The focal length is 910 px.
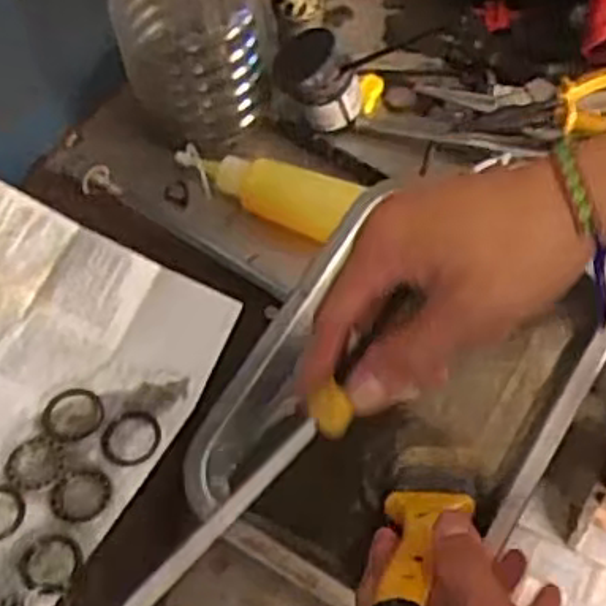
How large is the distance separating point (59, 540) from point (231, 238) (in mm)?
235

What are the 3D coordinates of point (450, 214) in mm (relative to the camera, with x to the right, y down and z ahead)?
(61, -36, 367)

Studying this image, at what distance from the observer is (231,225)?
0.676m

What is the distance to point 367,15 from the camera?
791 mm

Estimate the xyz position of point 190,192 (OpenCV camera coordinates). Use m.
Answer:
(-0.082, -0.083, 0.703)

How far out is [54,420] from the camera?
23.74 inches

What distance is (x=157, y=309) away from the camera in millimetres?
623

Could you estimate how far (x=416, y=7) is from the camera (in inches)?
31.11

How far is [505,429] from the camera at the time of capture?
569mm

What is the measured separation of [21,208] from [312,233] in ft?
0.653

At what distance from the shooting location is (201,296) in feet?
2.006

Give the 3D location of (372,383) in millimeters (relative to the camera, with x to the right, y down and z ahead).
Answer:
(31, 35, 390)

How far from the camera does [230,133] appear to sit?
69.7 cm

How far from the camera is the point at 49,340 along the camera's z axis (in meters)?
0.625
